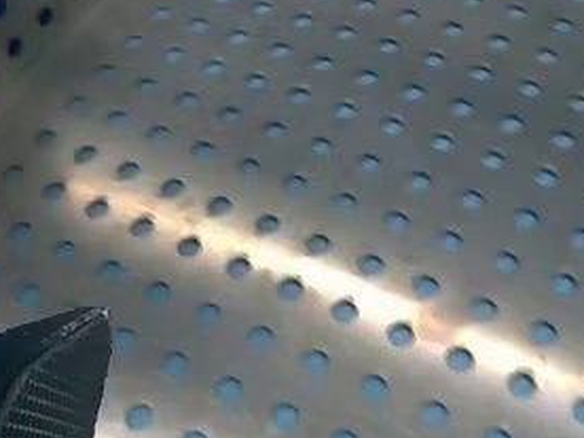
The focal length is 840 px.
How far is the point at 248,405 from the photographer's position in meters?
0.233

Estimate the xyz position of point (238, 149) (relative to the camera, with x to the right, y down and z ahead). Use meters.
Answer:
(-0.019, -0.024, 0.288)

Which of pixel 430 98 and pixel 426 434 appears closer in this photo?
pixel 426 434

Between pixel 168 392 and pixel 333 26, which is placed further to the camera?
pixel 333 26

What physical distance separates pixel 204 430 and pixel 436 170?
113 mm

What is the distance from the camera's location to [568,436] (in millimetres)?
220

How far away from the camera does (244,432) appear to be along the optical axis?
0.229 meters

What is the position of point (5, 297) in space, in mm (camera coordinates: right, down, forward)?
(-89, 24, 260)

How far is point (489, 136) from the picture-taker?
0.283 metres

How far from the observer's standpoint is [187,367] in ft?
0.793

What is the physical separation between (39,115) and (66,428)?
231 mm

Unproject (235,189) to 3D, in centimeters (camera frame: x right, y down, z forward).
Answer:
(-1.9, -1.0, 27.8)

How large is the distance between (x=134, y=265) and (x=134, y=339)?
0.086 ft

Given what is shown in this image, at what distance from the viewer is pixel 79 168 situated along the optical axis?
28.8 centimetres

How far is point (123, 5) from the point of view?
1.102ft

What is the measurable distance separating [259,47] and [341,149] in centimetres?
6.0

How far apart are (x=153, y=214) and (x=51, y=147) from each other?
4.9 cm

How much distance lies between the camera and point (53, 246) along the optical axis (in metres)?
0.269

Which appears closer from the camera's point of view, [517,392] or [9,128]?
[517,392]

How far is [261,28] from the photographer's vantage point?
1.063ft

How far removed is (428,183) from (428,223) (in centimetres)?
1.7
